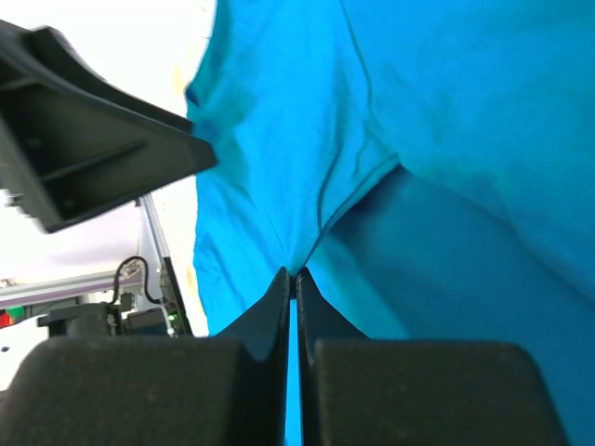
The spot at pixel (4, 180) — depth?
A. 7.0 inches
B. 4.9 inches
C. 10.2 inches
A
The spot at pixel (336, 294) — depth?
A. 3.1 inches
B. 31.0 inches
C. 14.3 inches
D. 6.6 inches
D
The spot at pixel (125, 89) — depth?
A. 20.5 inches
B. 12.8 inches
A
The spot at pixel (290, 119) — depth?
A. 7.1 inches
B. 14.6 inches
A
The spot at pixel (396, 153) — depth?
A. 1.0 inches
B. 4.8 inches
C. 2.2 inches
B
